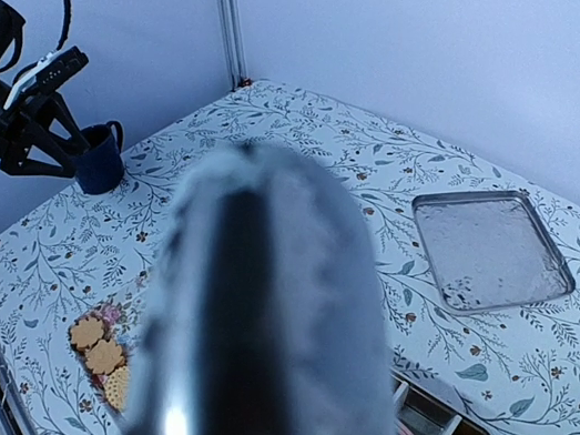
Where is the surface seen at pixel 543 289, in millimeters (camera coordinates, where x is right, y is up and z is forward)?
(298, -83, 369)

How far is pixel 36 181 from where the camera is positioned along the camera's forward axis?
57.6 centimetres

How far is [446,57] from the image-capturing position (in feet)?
1.712

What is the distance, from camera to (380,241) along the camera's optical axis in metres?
0.452

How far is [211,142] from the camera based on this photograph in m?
0.644

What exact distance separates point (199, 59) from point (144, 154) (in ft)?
0.898

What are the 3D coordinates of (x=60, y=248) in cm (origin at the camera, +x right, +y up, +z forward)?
(-33.7, -4.3, 48.4)

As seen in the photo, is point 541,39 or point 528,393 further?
point 541,39

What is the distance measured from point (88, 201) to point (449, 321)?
55.1 centimetres

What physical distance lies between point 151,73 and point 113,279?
0.453 metres

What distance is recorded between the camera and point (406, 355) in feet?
1.116

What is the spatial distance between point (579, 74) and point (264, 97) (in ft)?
1.921

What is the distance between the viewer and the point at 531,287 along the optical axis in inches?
14.67

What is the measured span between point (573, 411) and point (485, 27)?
0.503 m

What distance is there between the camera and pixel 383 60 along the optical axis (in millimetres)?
604

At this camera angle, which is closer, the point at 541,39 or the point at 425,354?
the point at 425,354

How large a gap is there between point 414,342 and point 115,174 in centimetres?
50.0

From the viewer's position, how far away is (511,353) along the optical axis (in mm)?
325

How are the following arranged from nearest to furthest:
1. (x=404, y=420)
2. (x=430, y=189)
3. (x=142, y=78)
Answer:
(x=404, y=420), (x=430, y=189), (x=142, y=78)

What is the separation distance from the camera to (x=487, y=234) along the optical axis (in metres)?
0.440

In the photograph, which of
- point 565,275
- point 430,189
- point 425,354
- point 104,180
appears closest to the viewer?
point 425,354

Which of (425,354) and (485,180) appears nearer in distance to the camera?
(425,354)

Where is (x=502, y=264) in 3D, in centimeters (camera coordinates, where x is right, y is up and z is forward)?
(25.6, -5.6, 40.2)
